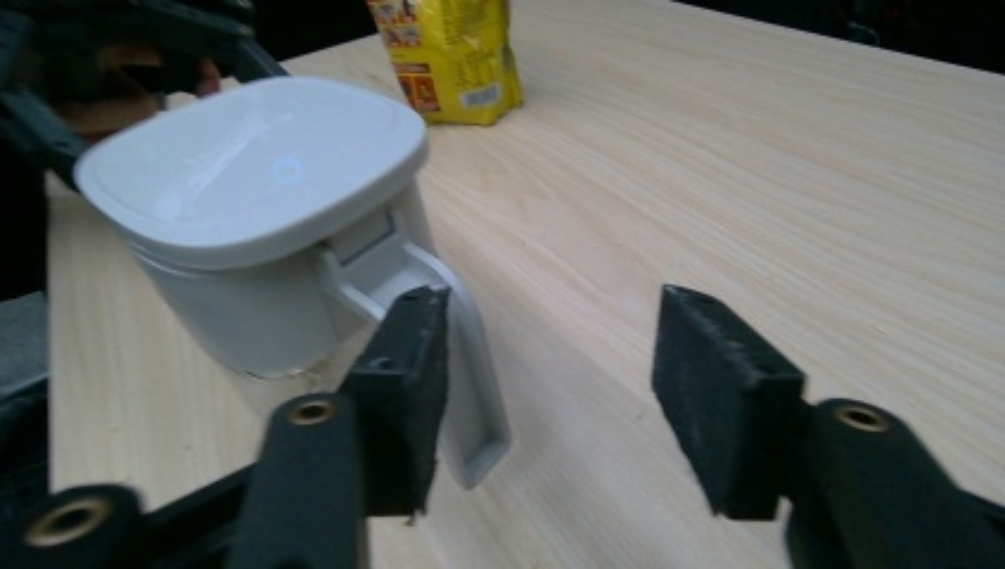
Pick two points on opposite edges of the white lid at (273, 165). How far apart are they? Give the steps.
Real span ≈ 7.2 cm
Opposite edges: (116, 222), (416, 115)
Apparent span = √((416 − 116)² + (222 − 115)²) = 319 px
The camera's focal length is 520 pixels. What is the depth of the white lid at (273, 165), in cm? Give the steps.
Distance = focal length × real span / apparent span = 520 × 7.2 / 319 = 11.7 cm
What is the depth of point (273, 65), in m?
0.259
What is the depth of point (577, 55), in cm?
46.8
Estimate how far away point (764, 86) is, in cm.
39.0
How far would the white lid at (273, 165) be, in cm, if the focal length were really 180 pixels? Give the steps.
Distance = focal length × real span / apparent span = 180 × 7.2 / 319 = 4.1 cm
